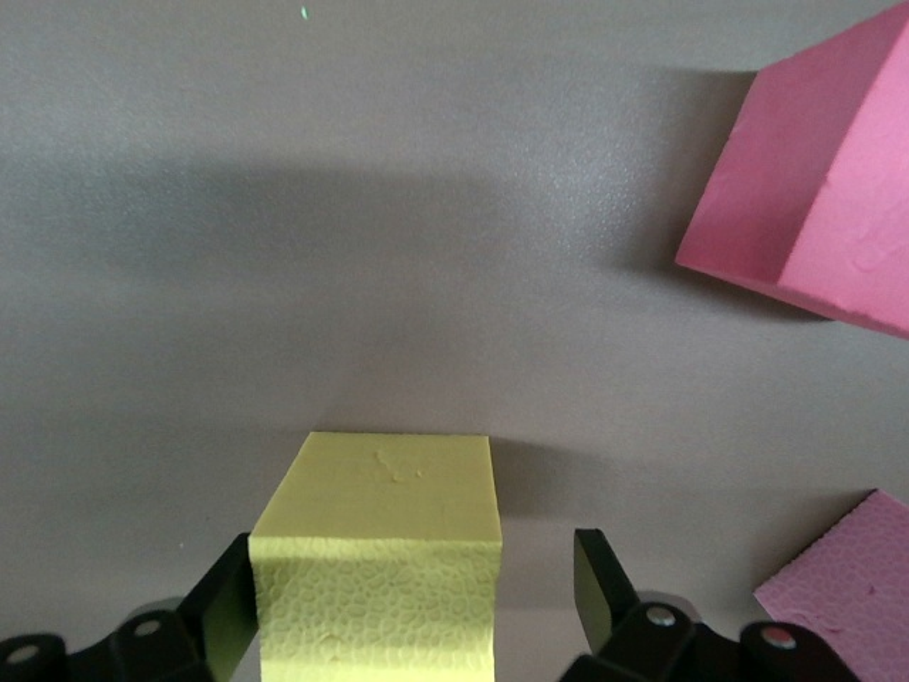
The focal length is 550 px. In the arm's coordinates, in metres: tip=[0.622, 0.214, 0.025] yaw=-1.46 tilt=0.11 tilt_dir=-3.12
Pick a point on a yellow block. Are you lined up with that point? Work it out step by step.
Yellow block: at (381, 569)
Spot straight below the gripper: (421, 543)
Offset right in the picture ≈ -0.006 m
Offset up in the picture ≈ 0.018 m (measured parallel to the ground, though from here the point appears below the landing spot)
Picture right, in the arm's axes = (cos(yaw), sin(yaw)) = (cos(-1.46), sin(-1.46)) = (0.111, -0.994)
Picture up, in the arm's axes = (-sin(yaw), cos(yaw)) = (0.994, 0.111)
Move = offset right × picture right + offset up × picture up = -0.006 × (0.111, -0.994) + 0.018 × (0.994, 0.111) = (0.017, 0.008) m
New position = tip + move = (0.622, 0.214) + (0.017, 0.008) = (0.639, 0.222) m
Distance to move = √(0.017² + 0.008²) = 0.019 m
Lined up (within 0.02 m)? 0.019 < 0.02, so yes
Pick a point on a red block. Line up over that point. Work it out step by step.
Red block: at (810, 185)
Spot straight below the gripper: (421, 543)
Offset right in the picture ≈ 0.089 m
Offset up in the picture ≈ 0.101 m
Picture right, in the arm's axes = (cos(yaw), sin(yaw)) = (cos(-1.46), sin(-1.46)) = (0.111, -0.994)
Picture up, in the arm's axes = (-sin(yaw), cos(yaw)) = (0.994, 0.111)
Move = offset right × picture right + offset up × picture up = 0.089 × (0.111, -0.994) + 0.101 × (0.994, 0.111) = (0.110, -0.077) m
New position = tip + move = (0.622, 0.214) + (0.110, -0.077) = (0.732, 0.137) m
Distance to move = √(0.110² + (-0.077)²) = 0.134 m
Lined up already (within 0.02 m)? 0.134 ≥ 0.02, so no
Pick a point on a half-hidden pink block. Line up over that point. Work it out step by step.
Half-hidden pink block: at (851, 583)
Spot straight below the gripper: (421, 543)
Offset right in the picture ≈ 0.141 m
Offset up in the picture ≈ -0.025 m
Picture right, in the arm's axes = (cos(yaw), sin(yaw)) = (cos(-1.46), sin(-1.46)) = (0.111, -0.994)
Picture up, in the arm's axes = (-sin(yaw), cos(yaw)) = (0.994, 0.111)
Move = offset right × picture right + offset up × picture up = 0.141 × (0.111, -0.994) + (-0.025) × (0.994, 0.111) = (-0.009, -0.143) m
New position = tip + move = (0.622, 0.214) + (-0.009, -0.143) = (0.613, 0.071) m
Distance to move = √((-0.009)² + (-0.143)²) = 0.143 m
Lined up already (within 0.02 m)? 0.143 ≥ 0.02, so no
